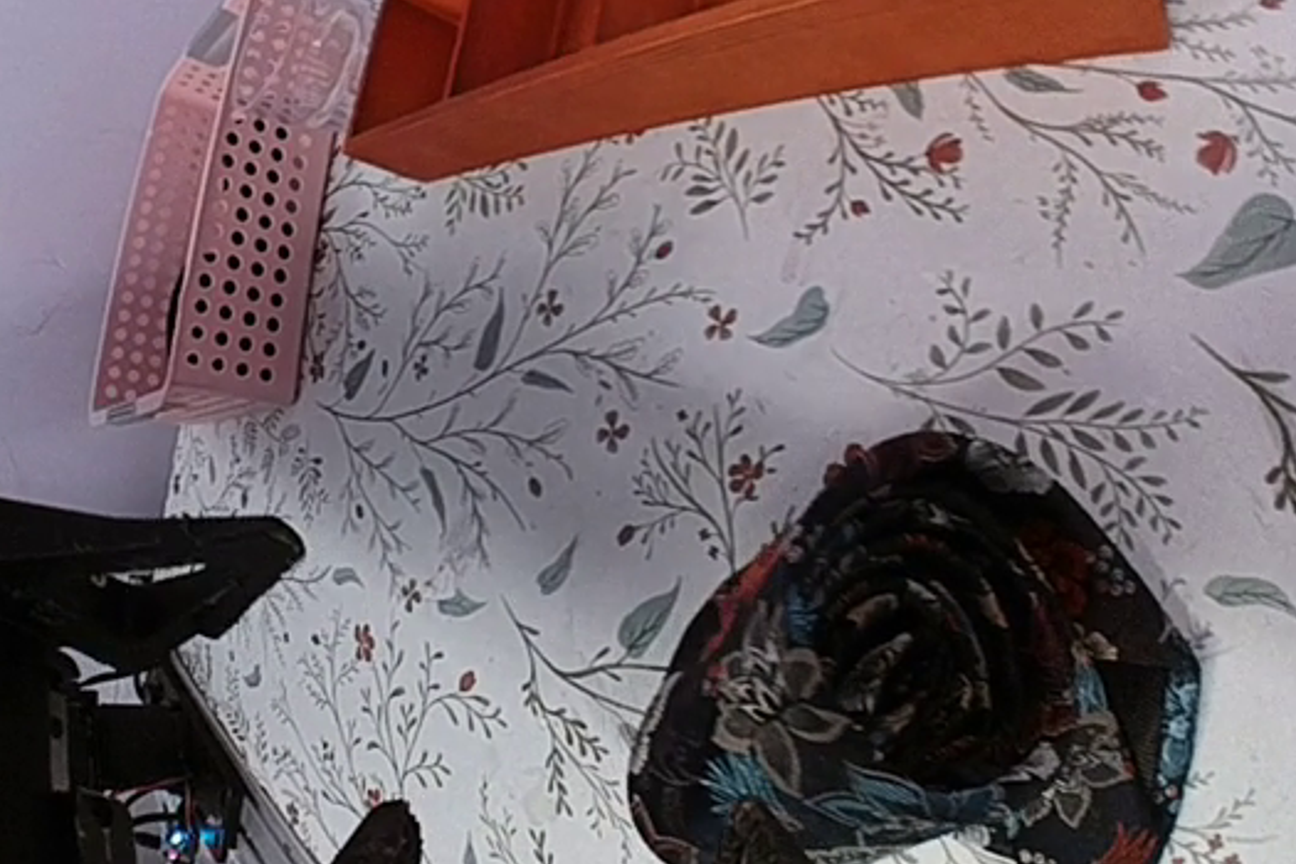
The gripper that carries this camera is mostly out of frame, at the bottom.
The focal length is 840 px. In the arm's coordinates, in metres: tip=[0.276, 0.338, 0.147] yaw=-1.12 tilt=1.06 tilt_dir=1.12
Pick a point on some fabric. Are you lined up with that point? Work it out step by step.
Fabric: pixel (941, 657)
Where the gripper would land if lowered vertically: (782, 779)
Gap right in the image: about 0.002 m
Gap up in the image: about 0.016 m
Image right, in the arm's axes = (cos(yaw), sin(yaw)) = (cos(-1.12), sin(-1.12)) = (0.436, -0.900)
Image up, in the arm's axes = (-sin(yaw), cos(yaw)) = (0.900, 0.436)
Move = gap right * image right + gap up * image up = 0.002 * (0.436, -0.900) + 0.016 * (0.900, 0.436) = (0.015, 0.005) m
Goal = tip + move = (0.276, 0.338) + (0.015, 0.005) = (0.291, 0.343) m
Length of the move = sqrt(0.015^2 + 0.005^2) = 0.016 m
Lined up (within 0.02 m)? 0.016 < 0.02, so yes
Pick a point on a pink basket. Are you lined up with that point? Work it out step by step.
Pink basket: pixel (201, 336)
Where the gripper would land if lowered vertically: (782, 779)
Gap right in the image: about -0.353 m
Gap up in the image: about 0.193 m
Image right, in the arm's axes = (cos(yaw), sin(yaw)) = (cos(-1.12), sin(-1.12)) = (0.436, -0.900)
Image up, in the arm's axes = (-sin(yaw), cos(yaw)) = (0.900, 0.436)
Move = gap right * image right + gap up * image up = -0.353 * (0.436, -0.900) + 0.193 * (0.900, 0.436) = (0.020, 0.402) m
Goal = tip + move = (0.276, 0.338) + (0.020, 0.402) = (0.296, 0.740) m
Length of the move = sqrt(0.020^2 + 0.402^2) = 0.402 m
Lined up (within 0.02 m)? 0.402 >= 0.02, so no
